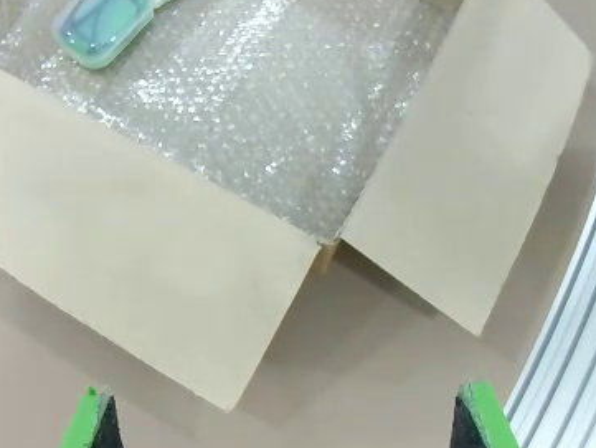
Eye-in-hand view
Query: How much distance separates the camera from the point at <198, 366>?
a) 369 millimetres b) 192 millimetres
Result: a)
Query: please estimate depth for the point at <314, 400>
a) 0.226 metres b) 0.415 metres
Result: b)
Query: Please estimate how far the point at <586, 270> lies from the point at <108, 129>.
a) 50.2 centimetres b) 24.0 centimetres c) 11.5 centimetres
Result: a)
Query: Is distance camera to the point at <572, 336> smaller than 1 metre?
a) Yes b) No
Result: a)
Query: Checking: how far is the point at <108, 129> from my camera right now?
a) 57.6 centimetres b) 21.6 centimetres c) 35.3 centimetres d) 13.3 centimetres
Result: c)
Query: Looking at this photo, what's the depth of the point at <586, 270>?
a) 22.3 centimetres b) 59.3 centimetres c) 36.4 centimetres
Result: b)
